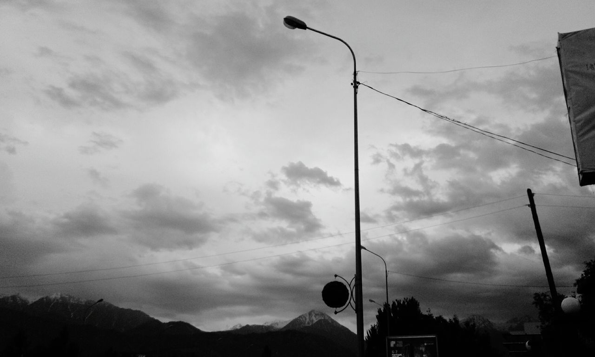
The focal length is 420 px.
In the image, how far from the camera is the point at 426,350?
23.1 m

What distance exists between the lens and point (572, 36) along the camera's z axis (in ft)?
30.0

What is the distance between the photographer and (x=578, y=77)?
8.81m

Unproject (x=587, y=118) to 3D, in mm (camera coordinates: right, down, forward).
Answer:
(5788, -1191, 8383)

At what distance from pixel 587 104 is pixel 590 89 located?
0.35 metres

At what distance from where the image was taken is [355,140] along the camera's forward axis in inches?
490

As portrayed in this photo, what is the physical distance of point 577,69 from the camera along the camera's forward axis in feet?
29.1

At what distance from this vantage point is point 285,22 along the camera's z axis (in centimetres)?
1189

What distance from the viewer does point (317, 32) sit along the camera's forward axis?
12.8m

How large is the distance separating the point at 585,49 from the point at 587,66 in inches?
16.0

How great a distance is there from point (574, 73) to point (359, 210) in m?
5.68

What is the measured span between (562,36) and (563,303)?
242 inches

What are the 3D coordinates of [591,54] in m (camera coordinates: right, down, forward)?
(6.21, -2.63, 8.89)

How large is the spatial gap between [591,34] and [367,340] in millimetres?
67821

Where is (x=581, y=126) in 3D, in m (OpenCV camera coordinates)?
(5.68, -1.04, 8.40)

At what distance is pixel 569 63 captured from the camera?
29.4 feet

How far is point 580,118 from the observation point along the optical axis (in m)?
8.45

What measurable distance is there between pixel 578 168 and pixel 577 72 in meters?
2.29
